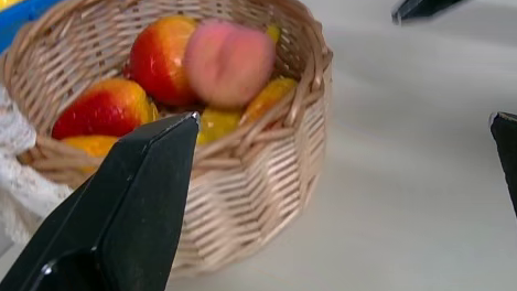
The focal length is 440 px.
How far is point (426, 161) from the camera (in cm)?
31.7
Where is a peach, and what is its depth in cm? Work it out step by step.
Pixel: (228, 60)
Opposite edges: (184, 57), (270, 75)
Apparent size = sqrt((270 - 184)^2 + (75 - 57)^2) = 88 px
Real size ≈ 5.9 cm
Depth = focal length * real size / apparent size = 440 * 5.9 / 88 = 29.5 cm
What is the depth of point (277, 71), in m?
0.333
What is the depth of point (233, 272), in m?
0.260
